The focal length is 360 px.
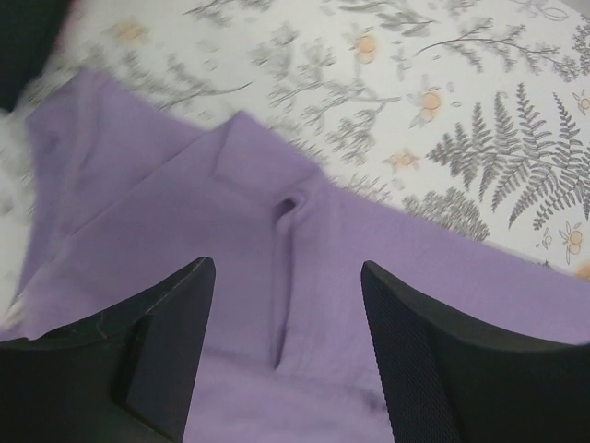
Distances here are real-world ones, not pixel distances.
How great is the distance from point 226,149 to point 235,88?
38mm

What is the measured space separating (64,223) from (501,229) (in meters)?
0.289

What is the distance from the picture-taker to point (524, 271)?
0.866 feet

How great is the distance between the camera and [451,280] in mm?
254

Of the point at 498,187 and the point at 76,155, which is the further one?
the point at 498,187

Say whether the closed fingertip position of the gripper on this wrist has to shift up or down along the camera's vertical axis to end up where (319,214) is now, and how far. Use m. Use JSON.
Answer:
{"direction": "up", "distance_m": 0.025}

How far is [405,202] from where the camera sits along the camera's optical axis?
245 millimetres

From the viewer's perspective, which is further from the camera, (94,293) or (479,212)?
(479,212)

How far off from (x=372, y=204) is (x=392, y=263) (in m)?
0.043

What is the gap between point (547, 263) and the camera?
268 mm

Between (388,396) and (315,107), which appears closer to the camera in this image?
(388,396)

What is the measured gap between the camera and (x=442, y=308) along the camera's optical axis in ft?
0.307

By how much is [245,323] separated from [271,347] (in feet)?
0.078

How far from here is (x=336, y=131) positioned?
0.234 meters

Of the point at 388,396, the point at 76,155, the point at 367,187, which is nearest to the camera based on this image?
the point at 388,396

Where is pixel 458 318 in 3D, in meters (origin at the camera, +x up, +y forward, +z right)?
(-0.023, 0.087, 0.041)

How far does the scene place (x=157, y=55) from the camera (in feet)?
0.699

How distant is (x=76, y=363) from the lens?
0.056 meters

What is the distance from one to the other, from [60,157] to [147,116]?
5.5cm

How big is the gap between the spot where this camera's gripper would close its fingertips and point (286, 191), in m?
0.091

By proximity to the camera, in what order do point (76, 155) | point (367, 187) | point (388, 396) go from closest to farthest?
point (388, 396)
point (76, 155)
point (367, 187)

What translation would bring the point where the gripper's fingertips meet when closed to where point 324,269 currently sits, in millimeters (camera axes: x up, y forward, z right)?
(-11, 89, 25)

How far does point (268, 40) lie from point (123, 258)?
16.1 centimetres

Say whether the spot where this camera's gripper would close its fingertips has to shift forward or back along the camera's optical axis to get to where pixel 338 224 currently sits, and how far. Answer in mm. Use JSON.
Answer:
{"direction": "forward", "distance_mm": 89}

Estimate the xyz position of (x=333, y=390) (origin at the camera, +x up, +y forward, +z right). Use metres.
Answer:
(-0.113, 0.245, 0.031)

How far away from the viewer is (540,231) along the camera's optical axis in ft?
0.869

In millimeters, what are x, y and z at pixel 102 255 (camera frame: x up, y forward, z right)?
(-18, 215, -111)
